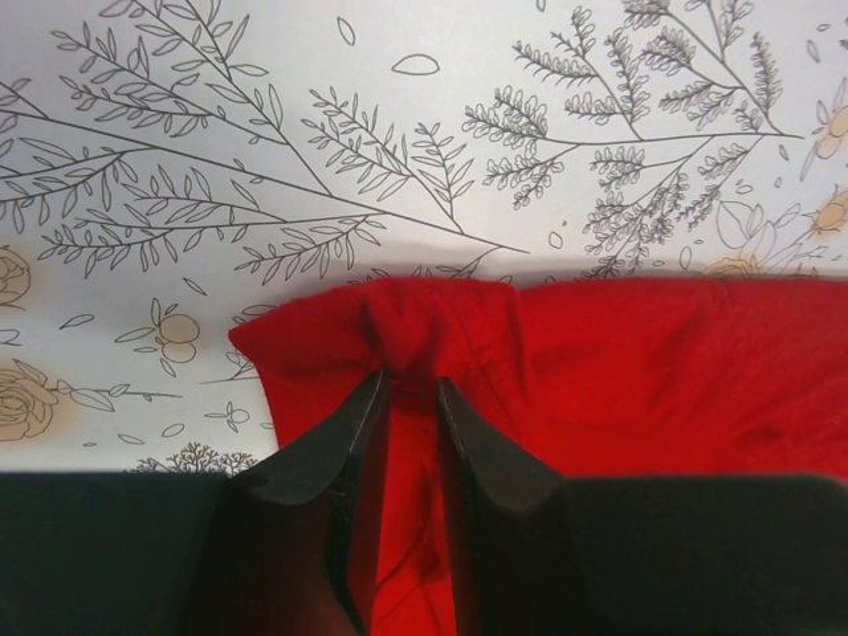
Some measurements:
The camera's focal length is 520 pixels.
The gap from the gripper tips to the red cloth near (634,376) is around 97 mm.
